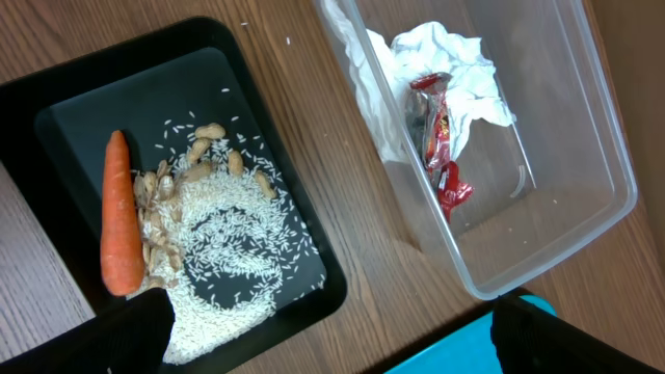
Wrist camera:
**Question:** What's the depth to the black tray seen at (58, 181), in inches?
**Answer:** The black tray seen at (58, 181) lies at roughly 11 inches from the camera.

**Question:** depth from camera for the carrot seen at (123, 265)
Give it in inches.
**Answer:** The camera sees the carrot seen at (123, 265) at a depth of 11 inches.

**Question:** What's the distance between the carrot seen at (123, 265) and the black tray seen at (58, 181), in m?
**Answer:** The distance of the carrot seen at (123, 265) from the black tray seen at (58, 181) is about 0.09 meters.

